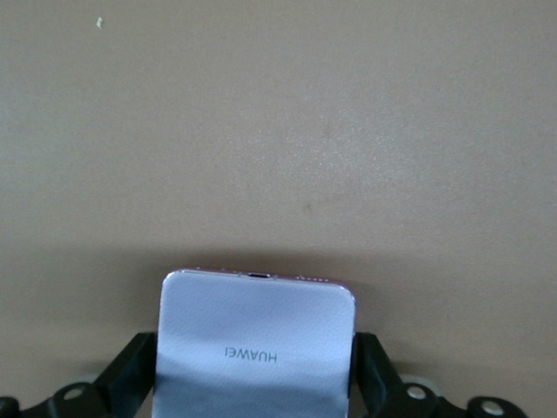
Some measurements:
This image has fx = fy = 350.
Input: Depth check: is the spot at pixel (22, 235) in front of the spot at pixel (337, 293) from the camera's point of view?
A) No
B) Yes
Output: A
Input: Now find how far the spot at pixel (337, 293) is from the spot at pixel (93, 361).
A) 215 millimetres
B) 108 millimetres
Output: B
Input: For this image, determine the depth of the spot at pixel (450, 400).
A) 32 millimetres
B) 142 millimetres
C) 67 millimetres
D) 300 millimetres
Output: B
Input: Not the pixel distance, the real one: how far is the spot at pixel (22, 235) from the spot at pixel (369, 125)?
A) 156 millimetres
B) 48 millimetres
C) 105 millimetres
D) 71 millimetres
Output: A
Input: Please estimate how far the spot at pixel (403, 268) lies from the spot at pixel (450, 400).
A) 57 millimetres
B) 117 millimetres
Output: A
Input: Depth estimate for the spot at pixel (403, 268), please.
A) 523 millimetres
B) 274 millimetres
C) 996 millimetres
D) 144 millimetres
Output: D
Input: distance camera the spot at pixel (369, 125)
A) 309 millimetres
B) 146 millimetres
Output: B
